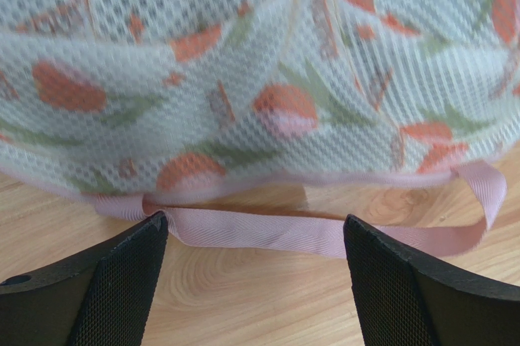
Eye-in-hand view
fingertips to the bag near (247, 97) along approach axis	20 mm
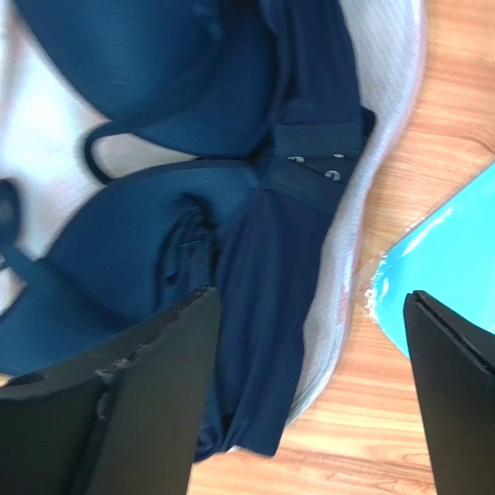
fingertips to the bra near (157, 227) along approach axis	52 mm
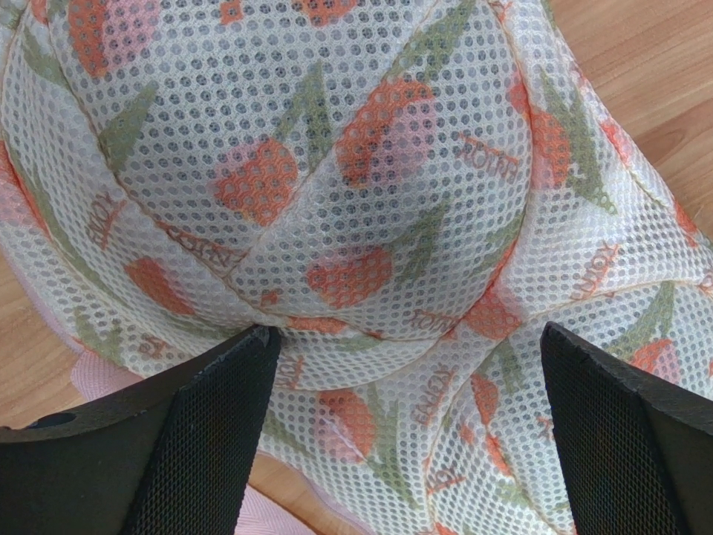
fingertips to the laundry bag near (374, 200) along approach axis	8 mm
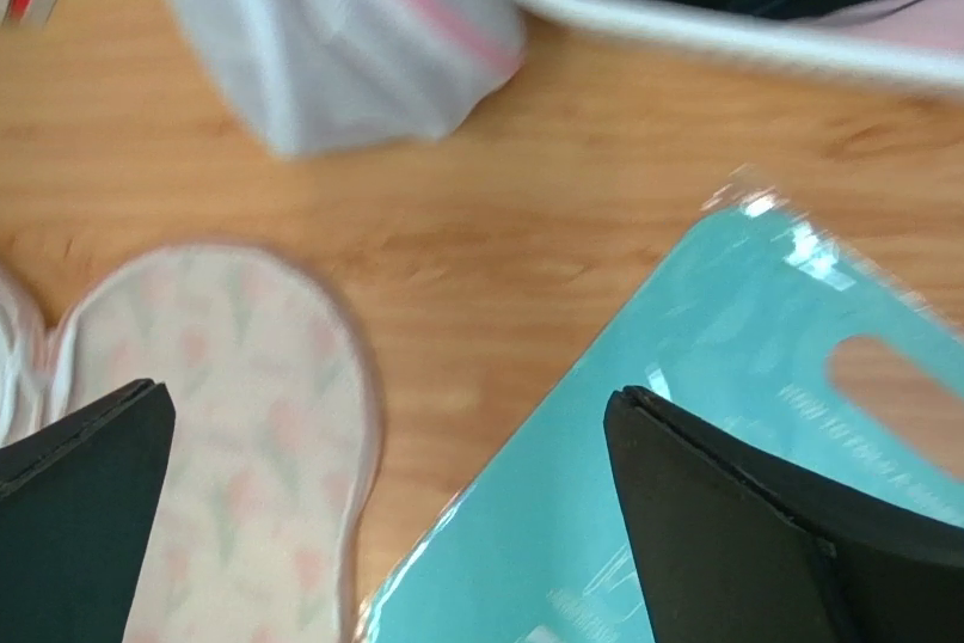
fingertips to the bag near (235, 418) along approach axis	140 mm
